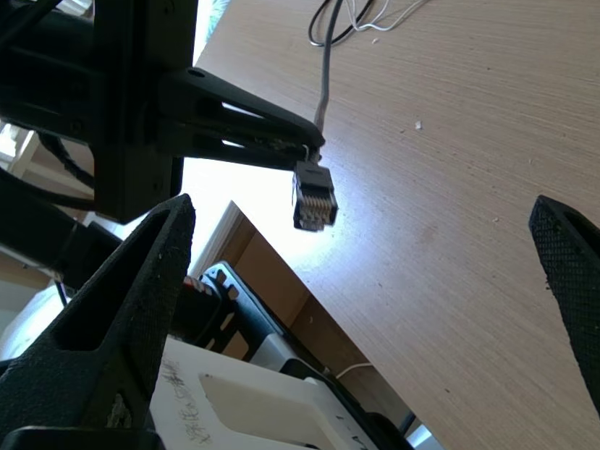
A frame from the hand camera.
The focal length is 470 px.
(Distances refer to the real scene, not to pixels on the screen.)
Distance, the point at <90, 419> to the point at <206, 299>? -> 611 millimetres
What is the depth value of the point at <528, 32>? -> 431 millimetres
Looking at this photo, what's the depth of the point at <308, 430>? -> 404 millimetres
